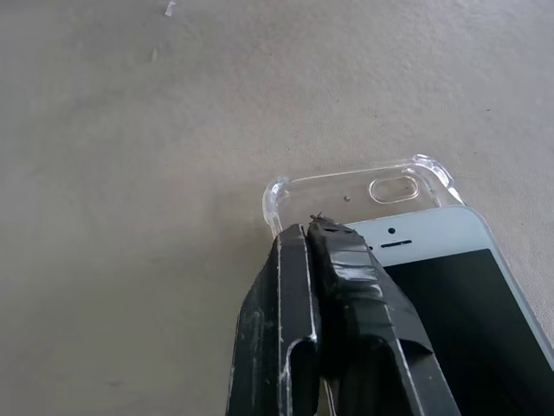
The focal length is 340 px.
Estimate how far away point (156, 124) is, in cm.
13.3
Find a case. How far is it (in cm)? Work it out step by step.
Position in the image: (416, 184)
Endpoints: (263, 209), (451, 177)
Size in pixels = sqrt((451 - 263)**2 + (209 - 177)**2) = 191 px
Real size ~ 6.4 cm
Distance = focal length * real size / size in pixels = 340 * 6.4 / 191 = 11.4 cm
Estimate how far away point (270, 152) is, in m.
0.123
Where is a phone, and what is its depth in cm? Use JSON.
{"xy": [439, 253], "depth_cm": 9.5}
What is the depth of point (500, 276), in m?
0.092
